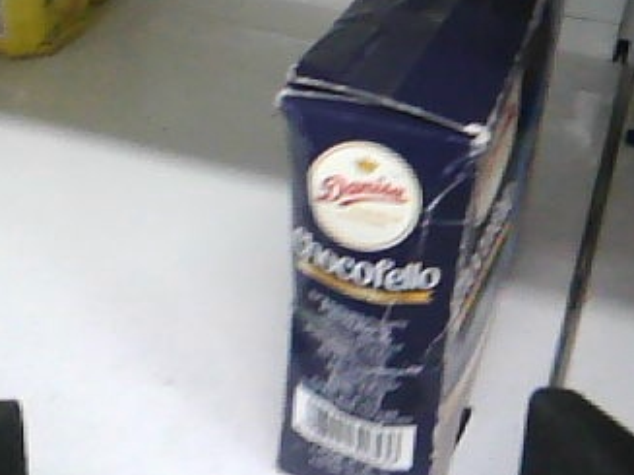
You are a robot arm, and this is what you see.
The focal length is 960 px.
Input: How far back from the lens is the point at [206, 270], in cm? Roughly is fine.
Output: 33 cm.
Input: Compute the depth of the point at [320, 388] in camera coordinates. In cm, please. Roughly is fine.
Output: 23 cm.
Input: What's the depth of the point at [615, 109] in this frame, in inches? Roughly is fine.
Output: 17 in.
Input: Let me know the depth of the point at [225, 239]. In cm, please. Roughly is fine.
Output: 34 cm.
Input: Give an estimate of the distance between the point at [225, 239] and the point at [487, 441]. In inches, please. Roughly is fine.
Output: 5 in.
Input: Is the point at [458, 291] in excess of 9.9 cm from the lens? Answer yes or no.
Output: Yes.
